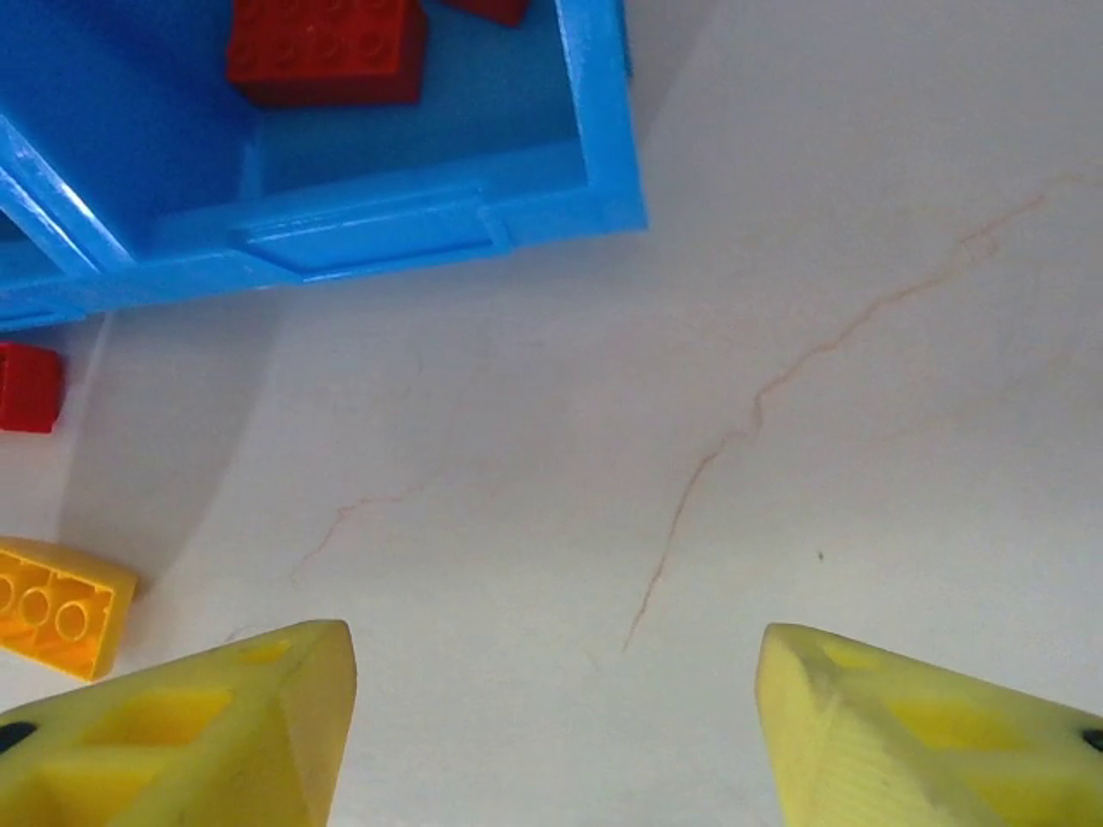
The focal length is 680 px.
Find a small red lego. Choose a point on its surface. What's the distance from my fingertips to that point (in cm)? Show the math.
Where the fingertips would meet: at (557, 655), depth ~ 9.4 cm
Small red lego: at (26, 388), depth ~ 24.3 cm
Forward = object depth - fingertip depth = 24.3 - 9.4 = 14.9 cm
Right of the fingertips ~ -19.1 cm
Down from the fingertips ~ -4.3 cm
Straight-line distance = sqrt(forward**2 + right**2 + down**2) = sqrt(14.9**2 + (-19.1)**2 + (-4.3)**2) = 24.6 cm
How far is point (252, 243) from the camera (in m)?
0.183
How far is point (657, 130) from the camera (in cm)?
21.7
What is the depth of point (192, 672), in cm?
7.5
